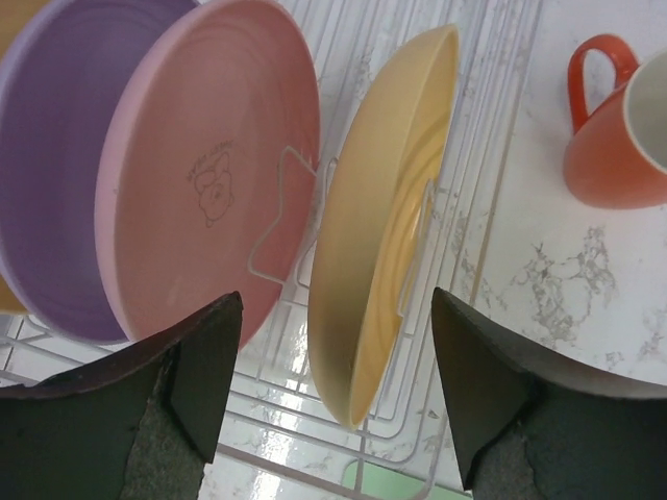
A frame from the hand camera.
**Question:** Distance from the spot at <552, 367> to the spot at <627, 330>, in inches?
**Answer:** Somewhere around 11.1in.

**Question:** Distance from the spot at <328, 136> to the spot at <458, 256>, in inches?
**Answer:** Somewhere around 5.7in.

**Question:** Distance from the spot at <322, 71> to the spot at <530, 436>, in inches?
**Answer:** Somewhere around 13.4in.

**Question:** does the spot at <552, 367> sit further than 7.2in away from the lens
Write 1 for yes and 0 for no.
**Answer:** 0

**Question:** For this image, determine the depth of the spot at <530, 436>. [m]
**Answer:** Roughly 0.072m.

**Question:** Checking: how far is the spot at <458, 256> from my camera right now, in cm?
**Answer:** I'd estimate 31.9cm.

